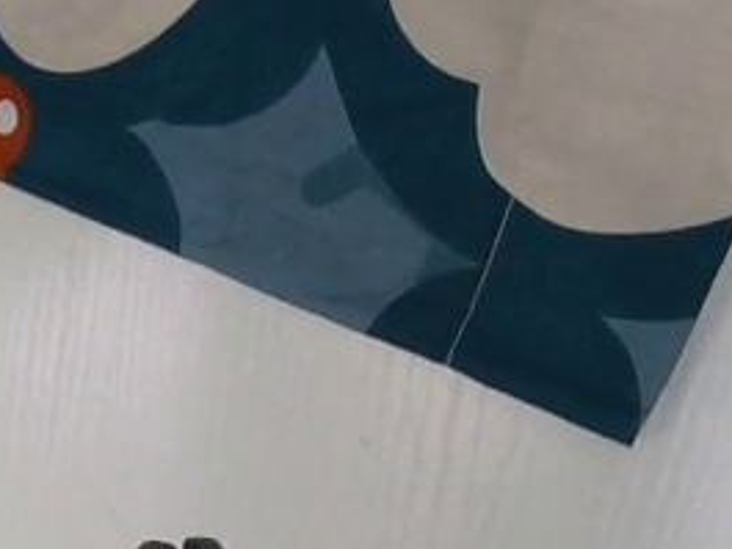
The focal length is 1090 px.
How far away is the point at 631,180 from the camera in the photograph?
0.262 meters

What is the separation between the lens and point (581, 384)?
27.2 centimetres

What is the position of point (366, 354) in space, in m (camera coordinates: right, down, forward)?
(0.000, 0.021, 0.287)

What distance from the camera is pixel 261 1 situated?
0.921 ft

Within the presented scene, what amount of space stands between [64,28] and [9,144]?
37 millimetres

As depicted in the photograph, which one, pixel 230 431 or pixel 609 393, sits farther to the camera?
pixel 230 431

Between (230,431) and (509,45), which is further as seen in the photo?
(230,431)

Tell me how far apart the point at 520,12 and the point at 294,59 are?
5.6cm

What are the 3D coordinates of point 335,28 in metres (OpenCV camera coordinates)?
(-0.008, -0.060, 0.276)

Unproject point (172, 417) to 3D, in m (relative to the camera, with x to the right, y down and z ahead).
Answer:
(-0.056, 0.041, 0.306)

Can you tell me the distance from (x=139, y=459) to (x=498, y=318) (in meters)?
0.114

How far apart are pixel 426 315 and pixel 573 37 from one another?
0.240ft

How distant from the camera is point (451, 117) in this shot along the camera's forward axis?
271 mm

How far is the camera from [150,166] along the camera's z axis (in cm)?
29.5

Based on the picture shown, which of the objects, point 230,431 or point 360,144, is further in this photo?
point 230,431

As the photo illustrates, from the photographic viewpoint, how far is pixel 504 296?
274 mm

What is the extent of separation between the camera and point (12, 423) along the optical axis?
0.323 meters

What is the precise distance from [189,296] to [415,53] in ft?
0.288

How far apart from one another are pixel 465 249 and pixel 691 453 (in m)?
0.073

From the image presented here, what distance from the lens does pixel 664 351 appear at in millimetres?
265

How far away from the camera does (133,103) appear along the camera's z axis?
294mm
